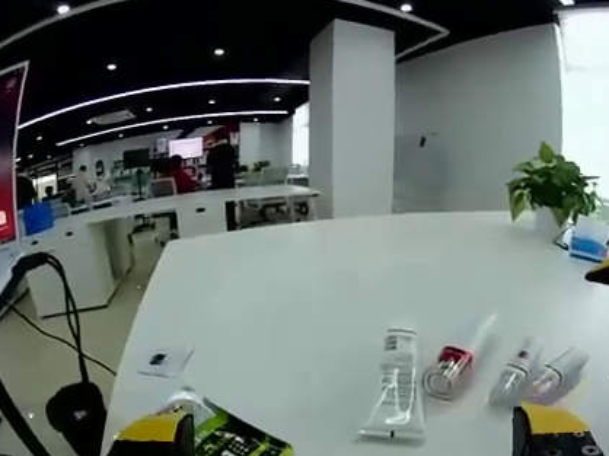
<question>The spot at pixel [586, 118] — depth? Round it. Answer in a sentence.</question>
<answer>From the viewpoint of this photo, the spot at pixel [586, 118] is 1.6 m away.</answer>
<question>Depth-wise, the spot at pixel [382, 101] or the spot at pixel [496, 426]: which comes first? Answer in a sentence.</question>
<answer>Of the spot at pixel [382, 101] and the spot at pixel [496, 426], the one in front from the camera's view is the spot at pixel [496, 426].</answer>
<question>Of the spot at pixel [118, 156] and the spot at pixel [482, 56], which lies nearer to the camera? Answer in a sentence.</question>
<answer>Of the two, the spot at pixel [118, 156] and the spot at pixel [482, 56], the one nearest the camera is the spot at pixel [482, 56].</answer>
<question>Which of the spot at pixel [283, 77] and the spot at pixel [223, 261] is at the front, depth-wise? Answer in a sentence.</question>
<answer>The nearer to the camera, of the spot at pixel [283, 77] and the spot at pixel [223, 261], is the spot at pixel [223, 261].</answer>
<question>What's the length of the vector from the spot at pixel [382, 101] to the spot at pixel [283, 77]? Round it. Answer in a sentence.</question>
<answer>The Euclidean distance from the spot at pixel [382, 101] to the spot at pixel [283, 77] measures 2.6 m.</answer>
